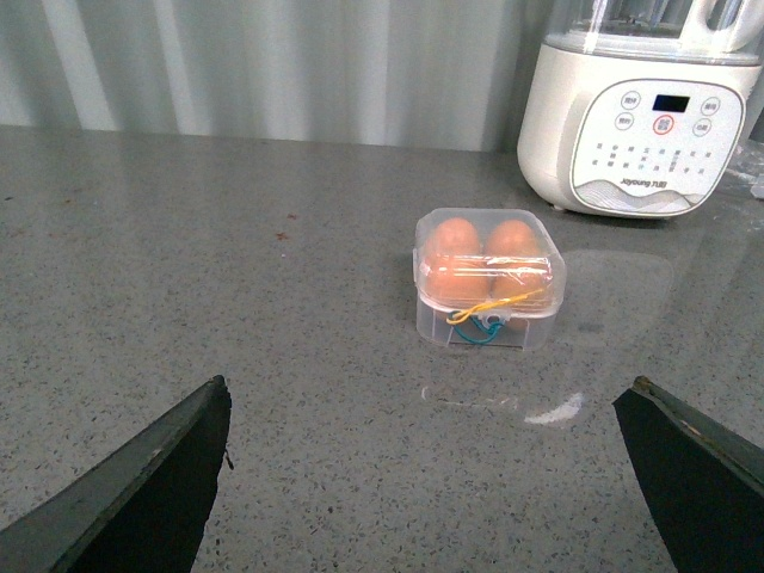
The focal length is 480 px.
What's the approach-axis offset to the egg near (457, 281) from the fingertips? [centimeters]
19.3 centimeters
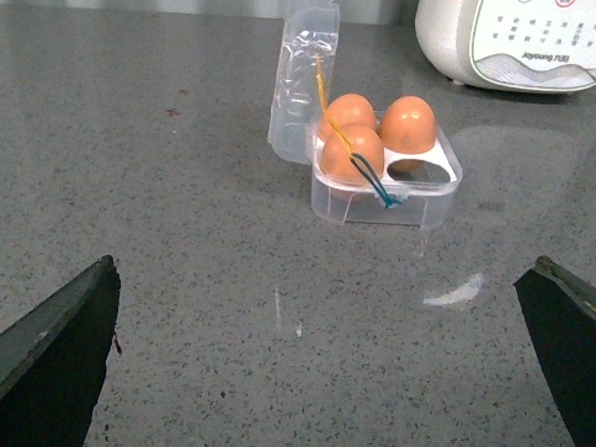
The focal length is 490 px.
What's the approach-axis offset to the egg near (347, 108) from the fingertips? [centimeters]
24.5 centimeters
